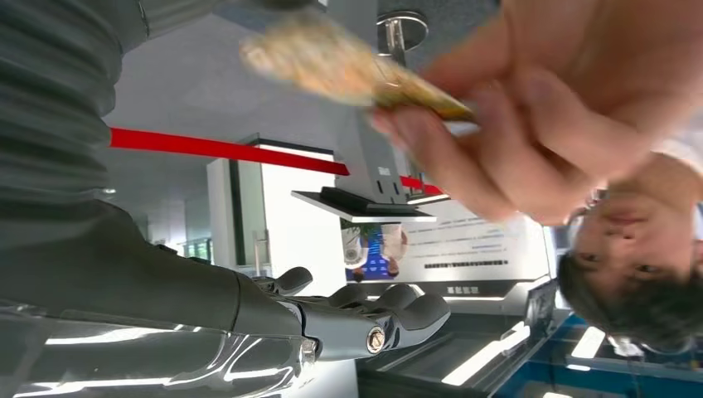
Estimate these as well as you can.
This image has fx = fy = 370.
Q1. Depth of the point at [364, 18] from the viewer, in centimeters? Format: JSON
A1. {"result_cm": 149.6}

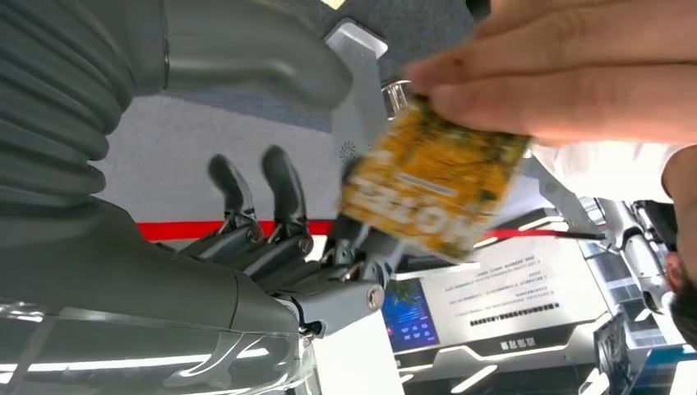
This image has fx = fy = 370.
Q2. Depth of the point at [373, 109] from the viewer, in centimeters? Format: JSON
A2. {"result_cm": 152.5}

